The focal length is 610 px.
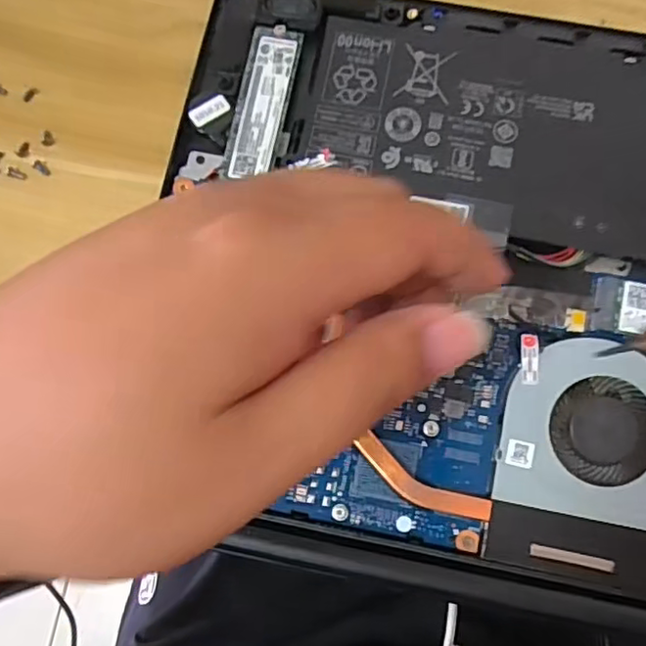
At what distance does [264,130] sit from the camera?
0.269 meters

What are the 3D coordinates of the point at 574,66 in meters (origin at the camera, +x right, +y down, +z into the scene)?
(0.109, -0.111, 0.269)

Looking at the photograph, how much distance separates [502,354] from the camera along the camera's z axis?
0.803ft

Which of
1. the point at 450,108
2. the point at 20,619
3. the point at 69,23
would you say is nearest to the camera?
the point at 450,108

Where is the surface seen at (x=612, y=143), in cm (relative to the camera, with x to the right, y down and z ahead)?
(12.1, -7.4, 25.6)

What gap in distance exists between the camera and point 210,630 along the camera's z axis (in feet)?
1.152

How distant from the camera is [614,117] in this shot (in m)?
0.258

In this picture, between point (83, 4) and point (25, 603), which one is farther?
point (25, 603)

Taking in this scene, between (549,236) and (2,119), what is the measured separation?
245 mm

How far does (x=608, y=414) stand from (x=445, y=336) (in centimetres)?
12.8

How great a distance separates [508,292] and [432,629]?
218 mm

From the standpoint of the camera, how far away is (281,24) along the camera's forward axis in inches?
10.94

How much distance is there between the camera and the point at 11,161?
0.280 meters

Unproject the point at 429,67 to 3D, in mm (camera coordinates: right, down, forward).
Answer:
(46, -109, 269)

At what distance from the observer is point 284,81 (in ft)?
0.894

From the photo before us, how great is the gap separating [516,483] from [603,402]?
48 mm

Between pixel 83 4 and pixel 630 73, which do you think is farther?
pixel 83 4

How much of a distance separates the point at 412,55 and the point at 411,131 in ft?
0.115

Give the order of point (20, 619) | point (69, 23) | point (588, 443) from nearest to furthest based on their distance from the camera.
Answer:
point (588, 443), point (69, 23), point (20, 619)

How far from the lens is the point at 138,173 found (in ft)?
0.898

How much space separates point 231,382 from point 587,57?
24.2cm

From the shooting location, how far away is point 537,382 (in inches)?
9.42

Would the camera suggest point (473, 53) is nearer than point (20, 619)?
Yes
